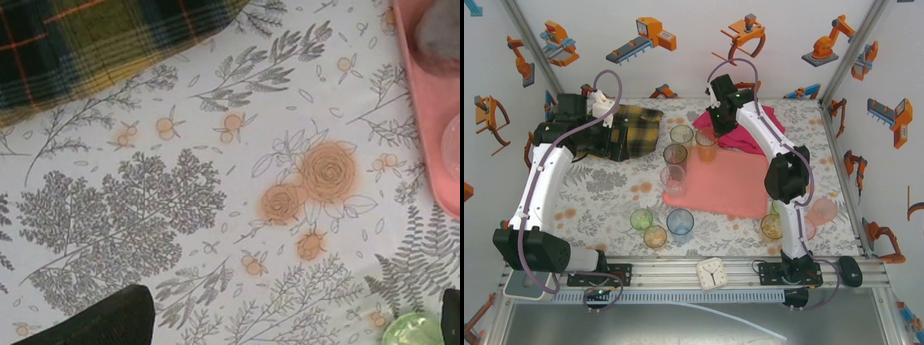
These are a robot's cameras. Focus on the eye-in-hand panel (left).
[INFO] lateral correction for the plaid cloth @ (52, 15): Left.
